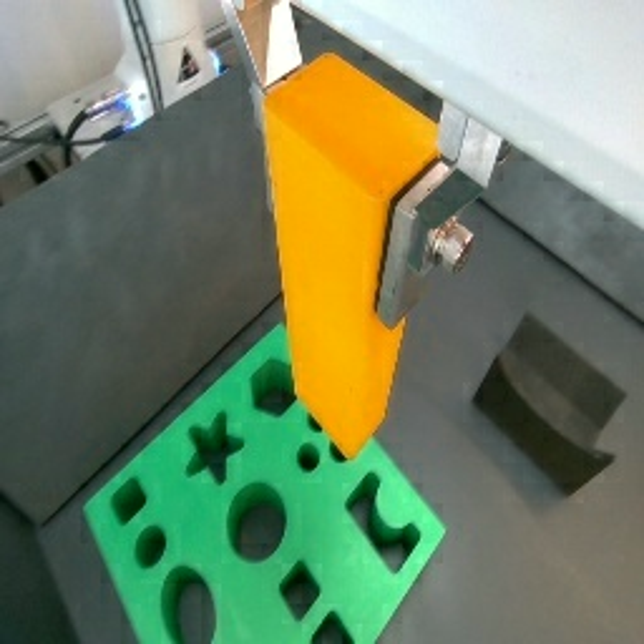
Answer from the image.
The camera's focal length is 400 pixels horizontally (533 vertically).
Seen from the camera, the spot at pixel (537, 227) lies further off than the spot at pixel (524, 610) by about 22.4 centimeters.
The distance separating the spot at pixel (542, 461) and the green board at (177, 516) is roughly 37.6 centimeters.
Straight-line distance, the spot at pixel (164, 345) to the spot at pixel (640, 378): 57.3 centimeters.
